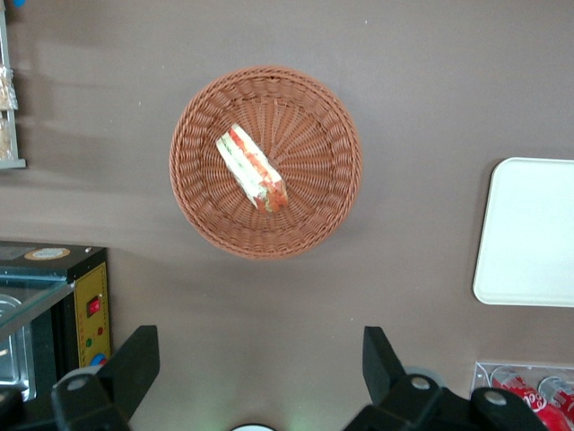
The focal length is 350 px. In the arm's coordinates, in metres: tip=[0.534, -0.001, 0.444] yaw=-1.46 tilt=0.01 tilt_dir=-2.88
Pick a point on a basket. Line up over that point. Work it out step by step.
Basket: at (301, 126)
Spot straight below the gripper: (280, 208)
Gap right in the picture: about 0.038 m
Gap up in the picture: about 0.132 m
Picture right, in the arm's axes = (cos(yaw), sin(yaw)) = (cos(-1.46), sin(-1.46)) = (0.111, -0.994)
Picture up, in the arm's axes = (-sin(yaw), cos(yaw)) = (0.994, 0.111)
Move = gap right * picture right + gap up * picture up = 0.038 * (0.111, -0.994) + 0.132 * (0.994, 0.111) = (0.135, -0.023) m
Target = tip + move = (0.534, -0.001) + (0.135, -0.023) = (0.669, -0.024) m
Distance to move = sqrt(0.135^2 + (-0.023)^2) = 0.137 m
Lined up before moving (within 0.02 m)? 0.137 >= 0.02, so no
